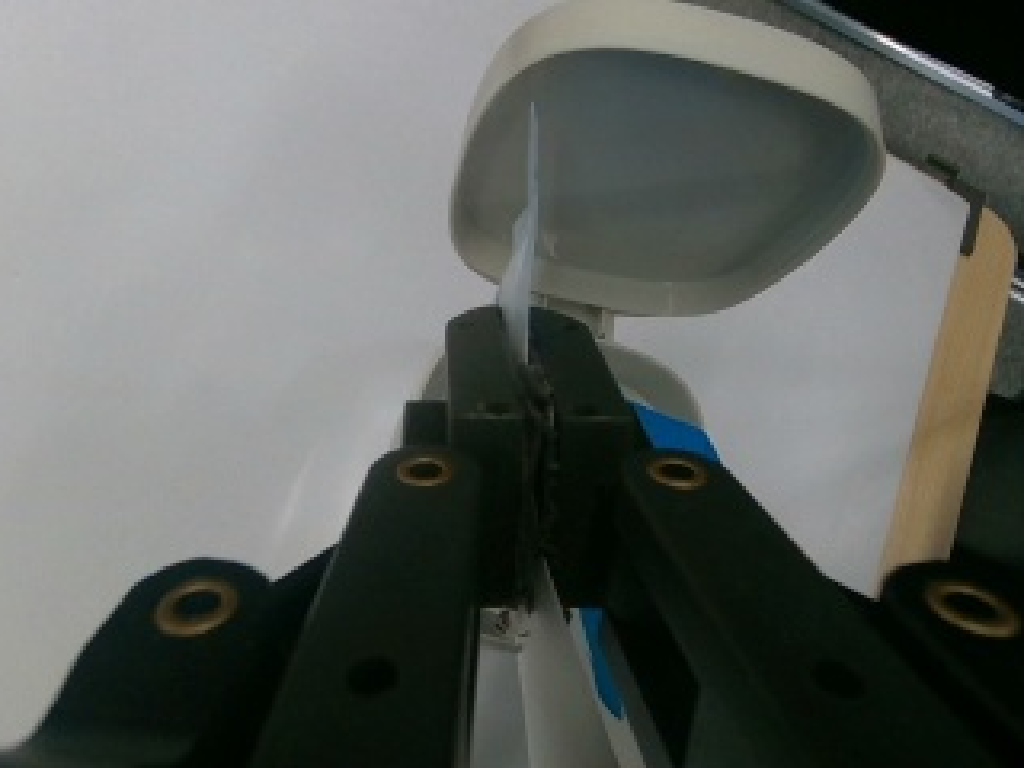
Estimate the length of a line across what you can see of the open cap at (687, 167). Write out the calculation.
Physical size ≈ 7.3 cm
Edge pixels: (472, 114), (860, 211)
Size in pixels = sqrt((860 - 472)^2 + (211 - 114)^2) = 400 px
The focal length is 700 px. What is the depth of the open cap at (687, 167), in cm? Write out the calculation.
Distance = focal length * physical size / size in pixels = 700 * 7.3 / 400 = 12.8 cm
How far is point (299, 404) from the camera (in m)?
0.261
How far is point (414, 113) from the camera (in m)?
0.312
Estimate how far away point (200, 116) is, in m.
0.292
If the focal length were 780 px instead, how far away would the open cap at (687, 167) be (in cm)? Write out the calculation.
Distance = focal length * physical size / size in pixels = 780 * 7.3 / 400 = 14.2 cm
